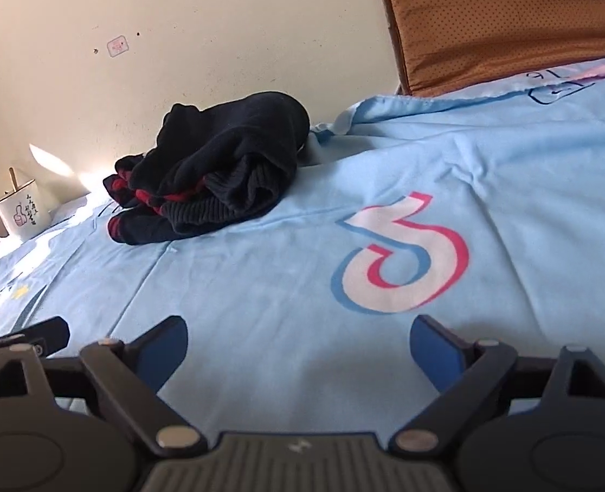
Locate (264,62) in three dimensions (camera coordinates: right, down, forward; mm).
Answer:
(-39, -189, 383)

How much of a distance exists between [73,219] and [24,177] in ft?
0.369

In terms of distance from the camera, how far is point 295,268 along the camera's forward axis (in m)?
0.218

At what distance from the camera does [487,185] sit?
202 millimetres

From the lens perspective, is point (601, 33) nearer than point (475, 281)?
No

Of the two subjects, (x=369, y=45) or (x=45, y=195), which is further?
(x=45, y=195)

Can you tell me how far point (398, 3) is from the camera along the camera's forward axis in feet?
1.061

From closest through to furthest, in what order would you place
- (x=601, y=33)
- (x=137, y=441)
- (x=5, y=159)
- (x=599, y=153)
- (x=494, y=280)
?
(x=137, y=441) < (x=494, y=280) < (x=599, y=153) < (x=601, y=33) < (x=5, y=159)

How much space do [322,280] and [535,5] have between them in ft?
1.135

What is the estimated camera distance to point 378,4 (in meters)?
0.337

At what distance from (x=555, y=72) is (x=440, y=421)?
39.8 centimetres

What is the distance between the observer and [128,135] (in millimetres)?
445

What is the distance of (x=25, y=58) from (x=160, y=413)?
56.1cm

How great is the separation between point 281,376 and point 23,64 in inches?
21.11

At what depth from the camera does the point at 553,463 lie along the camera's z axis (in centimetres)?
4.5

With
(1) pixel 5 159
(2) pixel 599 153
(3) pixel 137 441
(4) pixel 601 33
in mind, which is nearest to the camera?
(3) pixel 137 441

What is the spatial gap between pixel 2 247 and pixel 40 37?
1.114 ft

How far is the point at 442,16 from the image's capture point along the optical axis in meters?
0.318

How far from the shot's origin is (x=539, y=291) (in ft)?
0.465

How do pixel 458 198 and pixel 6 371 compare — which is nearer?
pixel 6 371

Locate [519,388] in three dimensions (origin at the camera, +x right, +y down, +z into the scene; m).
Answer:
(0.049, 0.033, 0.078)

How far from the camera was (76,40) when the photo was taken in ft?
1.269

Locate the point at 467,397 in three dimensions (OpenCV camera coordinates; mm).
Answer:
(31, 29, 68)
